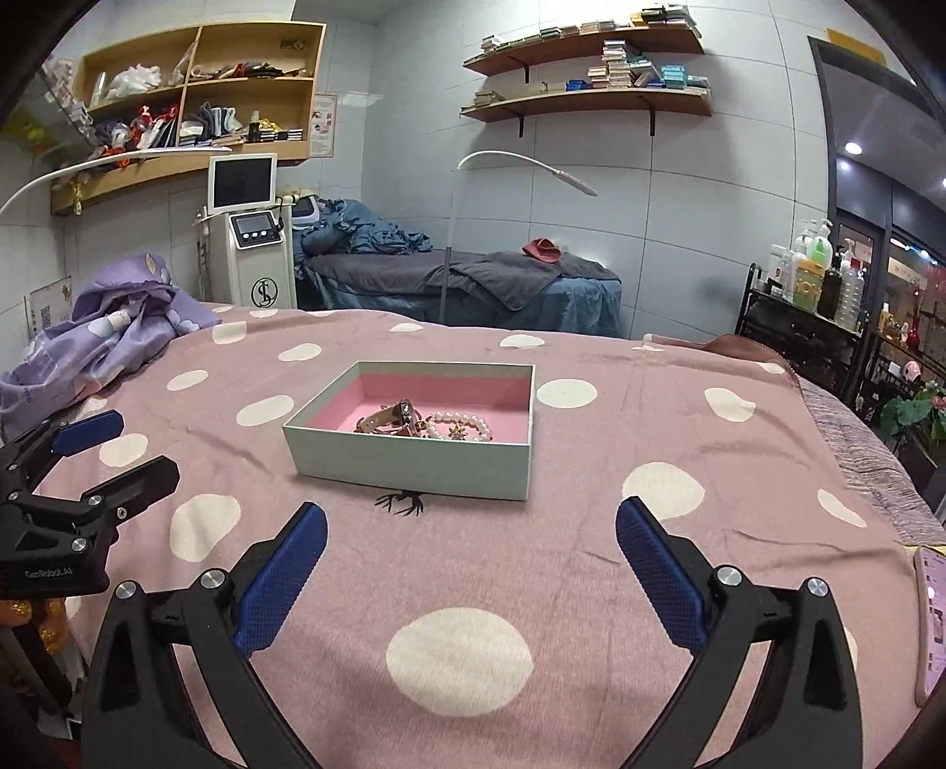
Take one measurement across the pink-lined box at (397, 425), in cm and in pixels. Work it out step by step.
True size ≈ 21.8 cm
Edge pixels: (289, 419), (531, 433)
Size in the image = √((531 − 289)² + (433 − 419)²) = 242 px
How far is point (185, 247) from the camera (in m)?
1.334
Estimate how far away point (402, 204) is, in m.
2.232
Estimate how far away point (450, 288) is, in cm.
103.5
